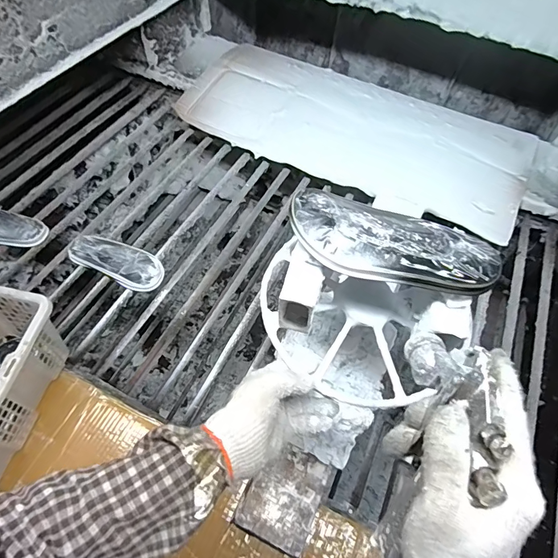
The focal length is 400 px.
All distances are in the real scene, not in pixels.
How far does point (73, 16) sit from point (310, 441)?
1085 millimetres

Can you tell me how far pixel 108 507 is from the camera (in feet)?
1.141

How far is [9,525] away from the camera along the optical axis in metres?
0.329

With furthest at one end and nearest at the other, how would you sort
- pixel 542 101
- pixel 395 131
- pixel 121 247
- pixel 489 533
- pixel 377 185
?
pixel 542 101
pixel 395 131
pixel 377 185
pixel 121 247
pixel 489 533

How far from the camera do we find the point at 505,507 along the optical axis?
23.5 centimetres

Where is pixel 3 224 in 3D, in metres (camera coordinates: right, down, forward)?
(-0.638, -0.127, 0.916)

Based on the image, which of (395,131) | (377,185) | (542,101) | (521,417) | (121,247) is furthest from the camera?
(542,101)

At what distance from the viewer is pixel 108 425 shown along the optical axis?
0.664 metres

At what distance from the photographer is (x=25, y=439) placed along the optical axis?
2.117 feet

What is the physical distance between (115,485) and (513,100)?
1.764m

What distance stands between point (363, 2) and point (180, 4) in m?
0.577

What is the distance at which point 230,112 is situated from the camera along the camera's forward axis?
115.4cm

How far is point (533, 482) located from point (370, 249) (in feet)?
0.831

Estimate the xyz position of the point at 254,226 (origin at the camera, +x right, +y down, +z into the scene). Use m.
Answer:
(-0.091, -0.197, 1.472)

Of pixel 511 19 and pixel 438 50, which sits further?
pixel 438 50

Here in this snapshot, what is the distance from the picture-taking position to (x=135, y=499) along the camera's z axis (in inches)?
14.14

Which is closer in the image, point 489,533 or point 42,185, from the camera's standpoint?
point 489,533

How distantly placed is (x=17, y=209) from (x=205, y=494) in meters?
0.939

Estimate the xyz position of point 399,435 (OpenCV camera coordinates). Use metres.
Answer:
(0.091, 0.119, 0.301)

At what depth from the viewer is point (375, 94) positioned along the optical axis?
1.224 metres

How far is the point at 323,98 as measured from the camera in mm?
1196

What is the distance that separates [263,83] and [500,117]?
38.59 inches

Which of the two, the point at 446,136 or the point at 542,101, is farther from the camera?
the point at 542,101
